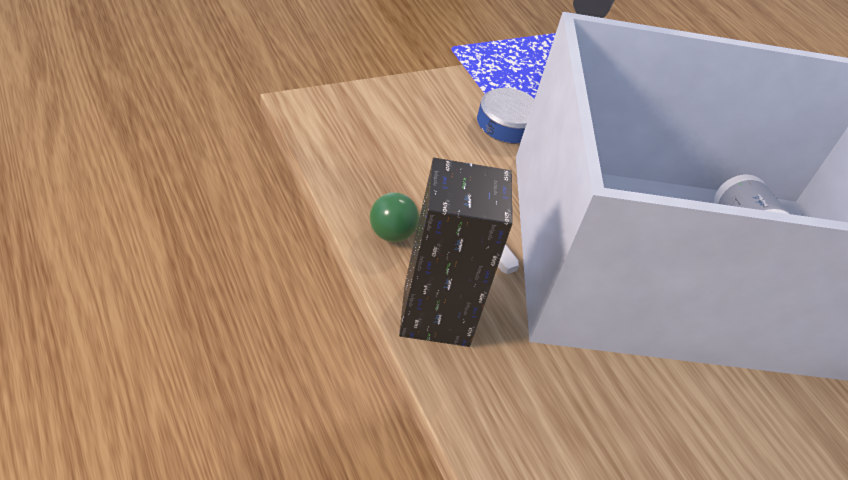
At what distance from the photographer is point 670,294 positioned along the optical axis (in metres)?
0.80

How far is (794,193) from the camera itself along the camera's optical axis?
3.565 feet

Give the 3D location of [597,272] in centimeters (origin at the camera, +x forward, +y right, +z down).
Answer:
(77.9, 16.7, 3.1)

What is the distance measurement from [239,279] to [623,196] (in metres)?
1.11

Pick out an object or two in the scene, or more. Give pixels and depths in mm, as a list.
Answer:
- ball (394,217): 890 mm

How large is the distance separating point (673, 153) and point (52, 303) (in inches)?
46.27

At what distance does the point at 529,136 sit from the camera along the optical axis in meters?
1.00

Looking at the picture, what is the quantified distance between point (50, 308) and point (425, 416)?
104.3 cm

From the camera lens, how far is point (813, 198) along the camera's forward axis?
1057 millimetres

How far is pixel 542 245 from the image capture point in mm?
862

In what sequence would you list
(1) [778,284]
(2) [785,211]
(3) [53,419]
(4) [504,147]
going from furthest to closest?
(3) [53,419], (4) [504,147], (2) [785,211], (1) [778,284]

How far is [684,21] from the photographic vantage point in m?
2.69

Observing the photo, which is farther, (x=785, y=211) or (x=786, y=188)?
(x=786, y=188)

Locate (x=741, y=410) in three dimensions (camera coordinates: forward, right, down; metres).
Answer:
(0.848, 0.333, 0.179)

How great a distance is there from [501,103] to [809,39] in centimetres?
211.3

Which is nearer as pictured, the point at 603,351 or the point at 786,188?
the point at 603,351

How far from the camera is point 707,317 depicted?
82.5 centimetres

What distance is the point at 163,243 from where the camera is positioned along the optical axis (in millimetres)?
1694
